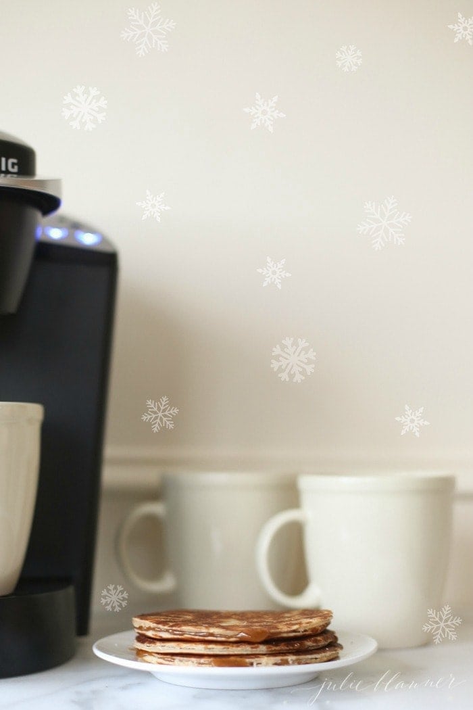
When sizing up the mug handle @ <263, 566> and the white round plate @ <233, 676>, the larger one is the white round plate.
The white ceramic mug @ <370, 551> has a width of 128 mm.
The span of the mug handle @ <263, 566> from edge to edge is 40 mm.
For the white round plate @ <233, 676> versus the white ceramic mug @ <370, 551>, the deeper object is the white ceramic mug.
